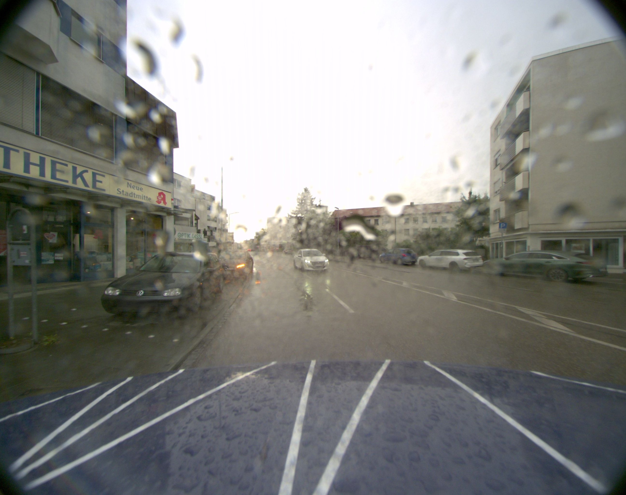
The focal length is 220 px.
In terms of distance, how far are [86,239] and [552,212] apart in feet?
84.5

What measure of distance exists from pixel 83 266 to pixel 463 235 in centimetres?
3720

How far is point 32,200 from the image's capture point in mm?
7562

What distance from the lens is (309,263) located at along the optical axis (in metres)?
13.5

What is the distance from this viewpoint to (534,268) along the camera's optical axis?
10772 mm

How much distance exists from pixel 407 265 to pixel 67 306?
1940 cm

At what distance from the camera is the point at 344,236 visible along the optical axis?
3897 cm

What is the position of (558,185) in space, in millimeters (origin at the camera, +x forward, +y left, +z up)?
(14396, -16027, 4207)

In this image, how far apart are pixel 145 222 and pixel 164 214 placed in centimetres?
112

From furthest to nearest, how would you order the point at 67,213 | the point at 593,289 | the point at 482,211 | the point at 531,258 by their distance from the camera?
the point at 482,211
the point at 531,258
the point at 67,213
the point at 593,289

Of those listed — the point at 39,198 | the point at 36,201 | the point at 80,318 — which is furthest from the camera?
the point at 36,201

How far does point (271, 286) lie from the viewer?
962 cm

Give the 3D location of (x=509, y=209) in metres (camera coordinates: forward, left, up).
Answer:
(19.18, -17.06, 3.55)

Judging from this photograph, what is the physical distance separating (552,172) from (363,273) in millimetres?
14715

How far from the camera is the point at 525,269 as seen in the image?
11.1 meters

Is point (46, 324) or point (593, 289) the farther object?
point (593, 289)

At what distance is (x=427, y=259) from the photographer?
56.0ft

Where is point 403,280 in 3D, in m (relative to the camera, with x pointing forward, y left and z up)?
(9.64, -3.90, -1.36)

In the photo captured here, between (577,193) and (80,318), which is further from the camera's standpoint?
(577,193)

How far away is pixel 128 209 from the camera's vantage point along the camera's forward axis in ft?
30.5

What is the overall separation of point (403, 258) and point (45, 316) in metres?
20.5

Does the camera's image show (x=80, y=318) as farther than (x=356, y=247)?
No

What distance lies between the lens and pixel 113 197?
9.07 meters
